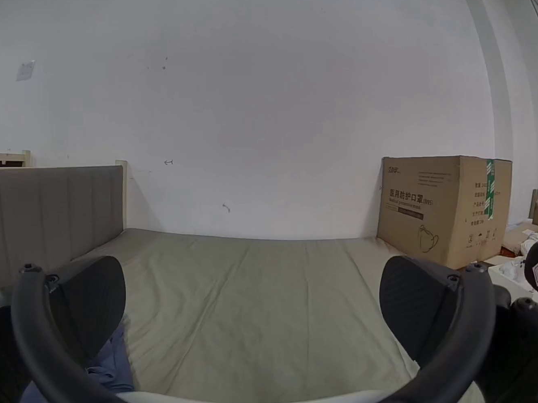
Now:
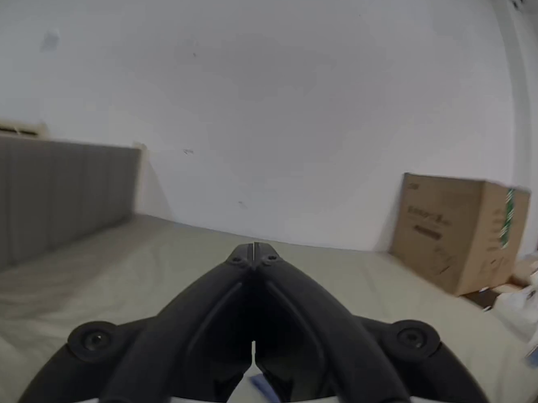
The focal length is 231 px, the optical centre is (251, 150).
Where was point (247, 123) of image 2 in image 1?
[220, 128]
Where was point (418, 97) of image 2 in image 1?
[388, 82]
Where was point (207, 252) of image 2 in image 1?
[196, 257]
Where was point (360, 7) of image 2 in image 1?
[322, 0]
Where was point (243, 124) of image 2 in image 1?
[217, 130]
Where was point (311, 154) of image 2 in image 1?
[286, 151]
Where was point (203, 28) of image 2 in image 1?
[169, 40]
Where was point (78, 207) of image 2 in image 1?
[68, 228]
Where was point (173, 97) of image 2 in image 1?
[147, 111]
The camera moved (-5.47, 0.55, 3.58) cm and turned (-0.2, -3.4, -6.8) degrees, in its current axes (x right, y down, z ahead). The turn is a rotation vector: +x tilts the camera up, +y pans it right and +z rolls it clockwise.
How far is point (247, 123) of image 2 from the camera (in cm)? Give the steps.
Match in image 1: (220, 128)
Lens distortion: small
With the camera's turn undone = (220, 128) rotated by (0.2, 3.4, 6.8) degrees = (237, 125)
Disparity in x = 237 − 247 = -10 px
Pixels from centre = 237 − 251 = -14 px
Depth = (focal length × move right − pixels from centre × move ahead) / disparity = (231 × (-5.47) − (-14) × 3.58) / (-10) = (-1263.57 − (-50.12)) / (-10) = -1213.45 / (-10) = 121.3 cm
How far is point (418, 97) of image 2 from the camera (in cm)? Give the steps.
Match in image 1: (388, 82)
Lens distortion: too large to triangulate
Depth ≈ 119.1 cm
